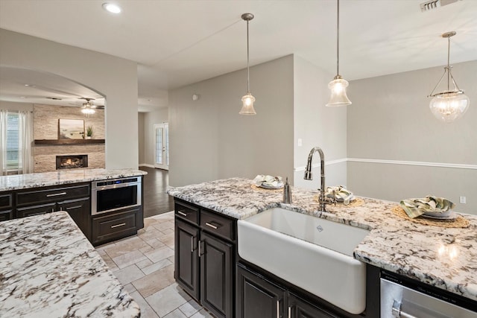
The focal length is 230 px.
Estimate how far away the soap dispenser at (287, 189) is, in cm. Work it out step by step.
Edges: (287, 177), (287, 204)
True size: about 20.0 cm
Size in the image = 204 - 177 = 27 px
Depth = focal length * true size / size in the image = 230 * 20.0 / 27 = 170.4 cm
